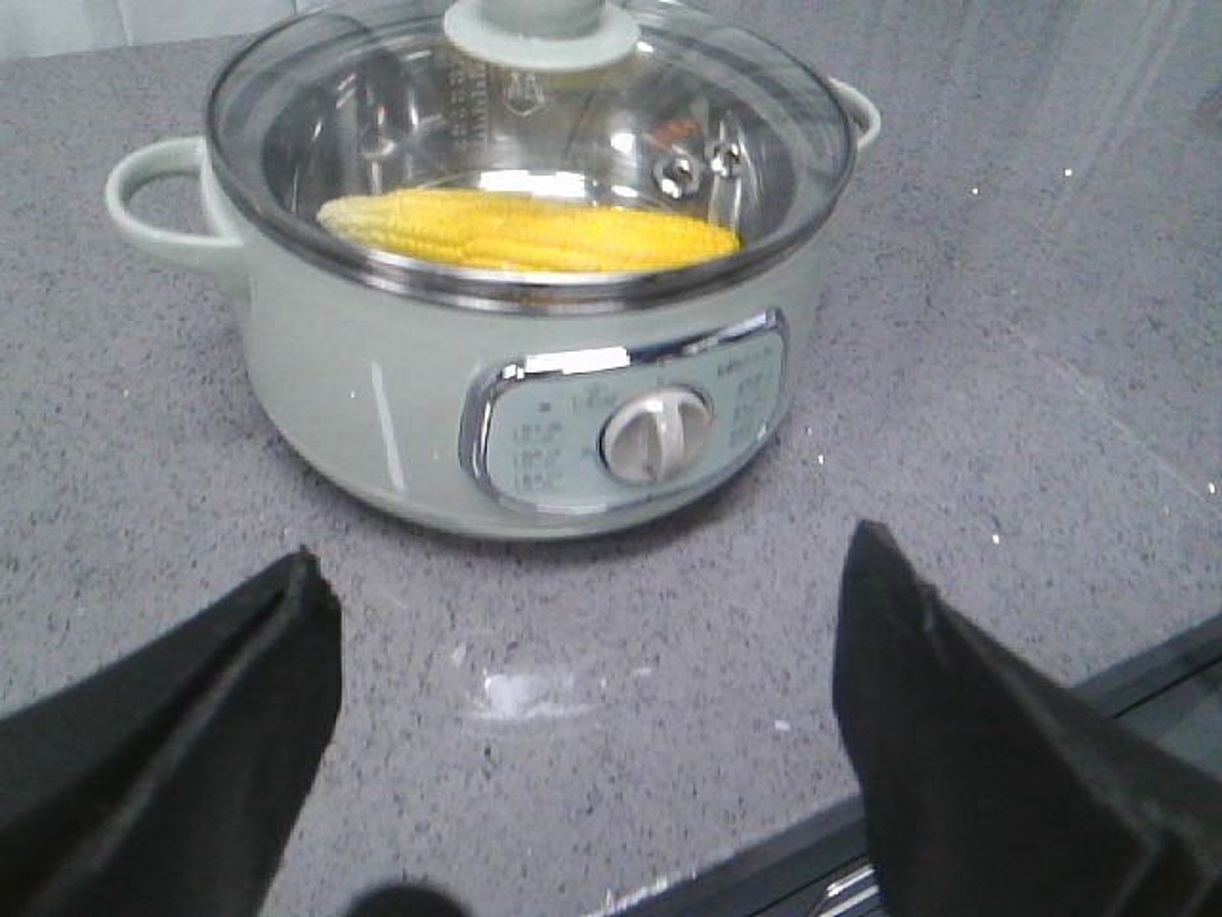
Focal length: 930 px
<question>Does a 2 centimetres opening suffice to grasp the knob @ 655,438 across its width? True or false?</question>
<answer>False</answer>
<question>Pick the farther one: the yellow corn cob or the pot.</question>
<answer>yellow corn cob</answer>
<question>How much is the distance from the knob @ 655,438 to the yellow corn cob @ 468,228? (Unit: centimetres) Number only.</question>
<answer>13.2</answer>
